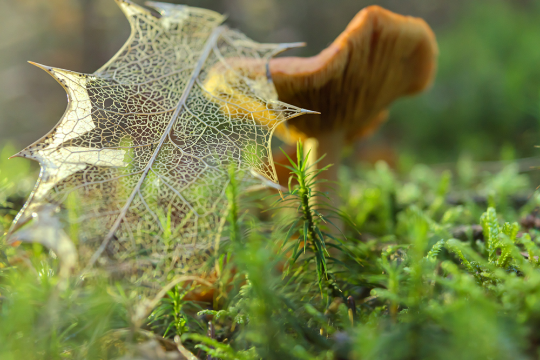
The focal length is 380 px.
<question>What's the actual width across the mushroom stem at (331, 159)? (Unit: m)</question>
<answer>0.008 m.</answer>
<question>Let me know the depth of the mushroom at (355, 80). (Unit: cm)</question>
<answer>8.8 cm.</answer>
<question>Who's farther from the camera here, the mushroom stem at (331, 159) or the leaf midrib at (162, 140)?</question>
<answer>The mushroom stem.</answer>
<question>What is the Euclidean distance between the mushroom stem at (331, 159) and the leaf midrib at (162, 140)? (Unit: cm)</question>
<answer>5.0 cm.</answer>
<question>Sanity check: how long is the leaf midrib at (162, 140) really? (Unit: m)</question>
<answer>0.051 m.</answer>
